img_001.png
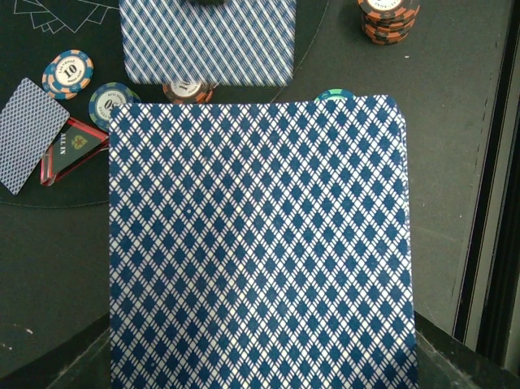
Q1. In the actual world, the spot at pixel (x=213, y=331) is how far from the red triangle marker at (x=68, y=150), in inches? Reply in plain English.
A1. approx 10 inches

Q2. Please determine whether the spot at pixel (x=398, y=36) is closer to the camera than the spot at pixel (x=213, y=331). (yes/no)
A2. no

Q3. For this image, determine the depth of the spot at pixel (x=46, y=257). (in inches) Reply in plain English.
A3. The spot at pixel (x=46, y=257) sits about 10 inches away.

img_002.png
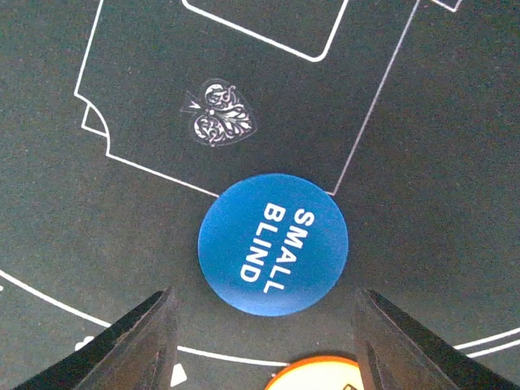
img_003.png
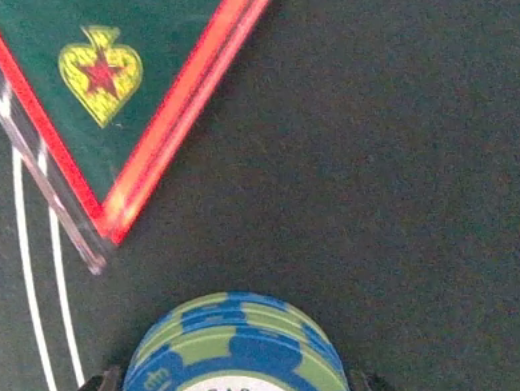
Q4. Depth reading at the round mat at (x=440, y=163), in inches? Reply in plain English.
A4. I'd estimate 4 inches.

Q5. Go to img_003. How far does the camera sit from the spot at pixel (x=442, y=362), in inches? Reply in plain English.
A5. It's roughly 4 inches from the lens.

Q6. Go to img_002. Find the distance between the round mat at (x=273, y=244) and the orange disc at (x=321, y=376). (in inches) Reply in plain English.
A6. Straight line: 2 inches.

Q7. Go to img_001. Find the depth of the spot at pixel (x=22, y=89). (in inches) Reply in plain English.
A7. Its depth is about 11 inches.

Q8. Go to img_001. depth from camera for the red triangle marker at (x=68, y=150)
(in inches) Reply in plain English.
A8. The camera is 11 inches from the red triangle marker at (x=68, y=150).

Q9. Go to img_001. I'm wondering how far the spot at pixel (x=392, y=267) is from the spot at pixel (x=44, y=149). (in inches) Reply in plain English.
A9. About 12 inches.

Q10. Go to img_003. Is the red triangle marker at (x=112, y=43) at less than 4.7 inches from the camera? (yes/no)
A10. yes

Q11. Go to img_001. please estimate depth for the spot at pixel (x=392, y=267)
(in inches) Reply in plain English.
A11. 3 inches, roughly.

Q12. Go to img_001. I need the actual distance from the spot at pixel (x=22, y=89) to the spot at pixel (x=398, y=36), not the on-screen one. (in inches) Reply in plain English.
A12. Straight line: 13 inches.

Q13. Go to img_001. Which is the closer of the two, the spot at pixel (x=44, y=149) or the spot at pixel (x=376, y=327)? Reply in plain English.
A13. The nearer one is the spot at pixel (x=376, y=327).

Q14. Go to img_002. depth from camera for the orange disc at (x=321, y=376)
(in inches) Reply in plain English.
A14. It's about 5 inches away.

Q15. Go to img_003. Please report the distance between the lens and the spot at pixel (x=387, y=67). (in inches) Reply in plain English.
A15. It's about 3 inches away.

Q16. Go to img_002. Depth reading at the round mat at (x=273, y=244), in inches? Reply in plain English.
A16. Close to 4 inches.

